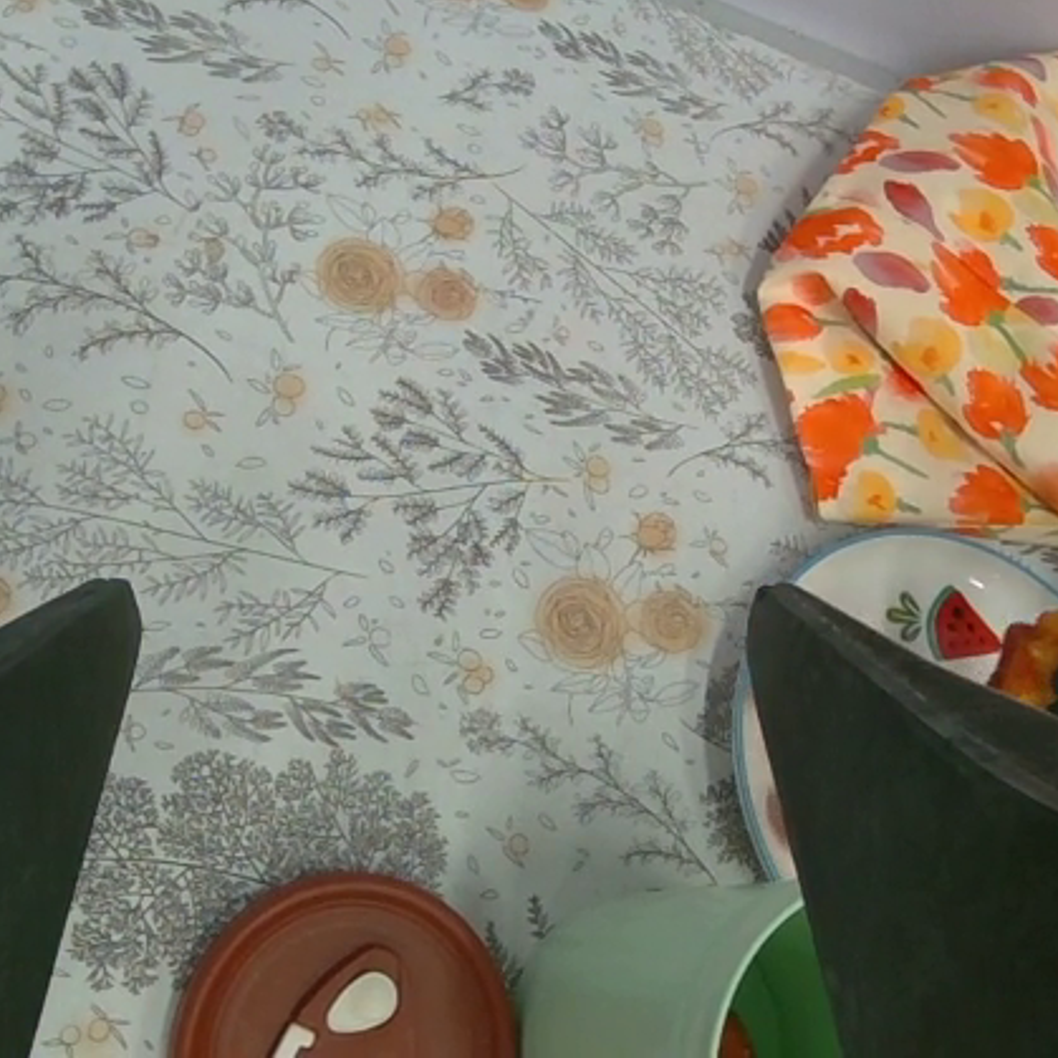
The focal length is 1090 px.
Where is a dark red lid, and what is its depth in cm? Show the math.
Location: (339, 925)
Edges: (198, 965), (496, 965)
Size in pixels = 496 - 198 = 298 px
Actual size ≈ 10.1 cm
Depth = focal length * actual size / size in pixels = 1090 * 10.1 / 298 = 36.9 cm
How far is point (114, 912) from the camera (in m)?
0.37
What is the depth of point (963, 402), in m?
0.51
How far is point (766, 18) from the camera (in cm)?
63.0
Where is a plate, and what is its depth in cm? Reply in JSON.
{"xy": [925, 584], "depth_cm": 48.8}
